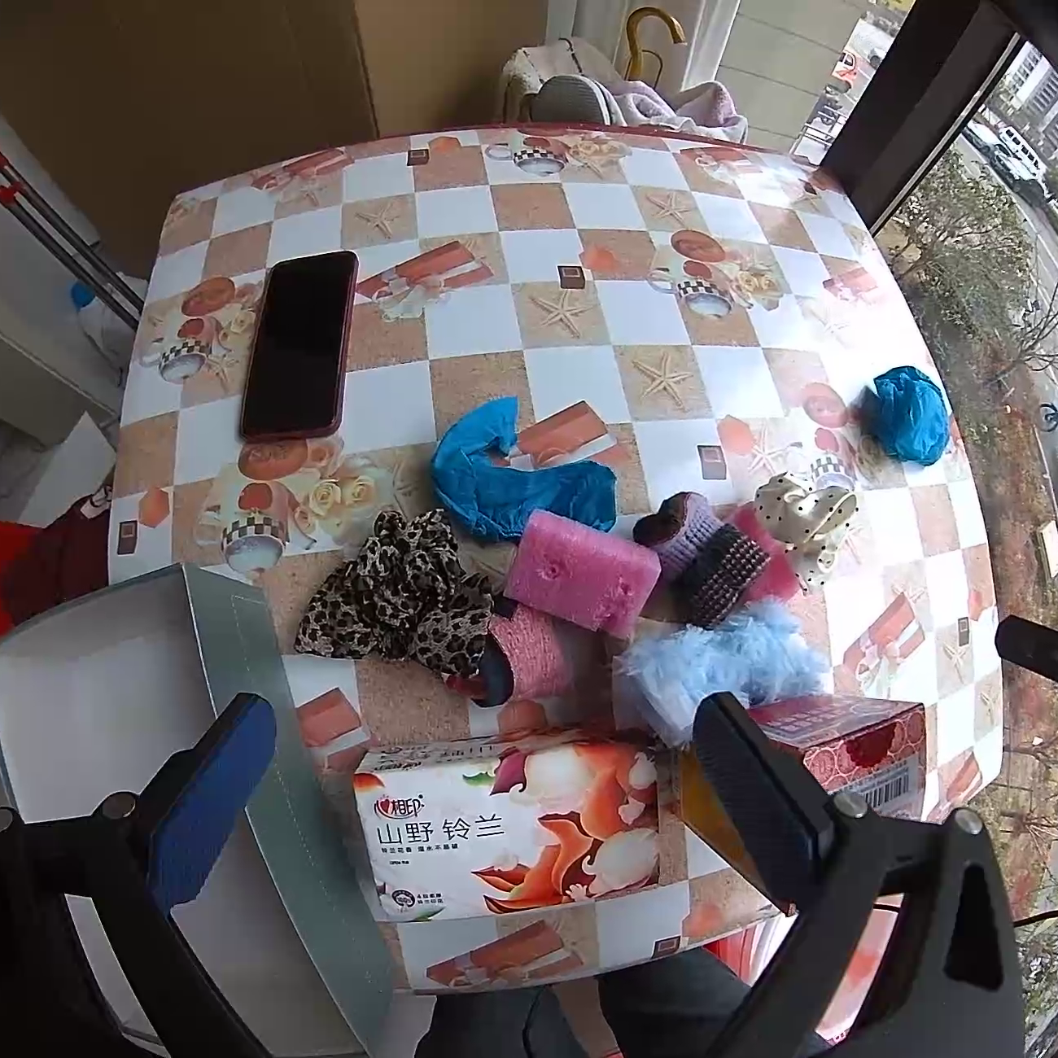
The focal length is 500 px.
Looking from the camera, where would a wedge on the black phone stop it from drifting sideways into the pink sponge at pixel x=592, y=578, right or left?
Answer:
right
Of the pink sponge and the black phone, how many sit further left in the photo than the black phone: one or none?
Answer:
none
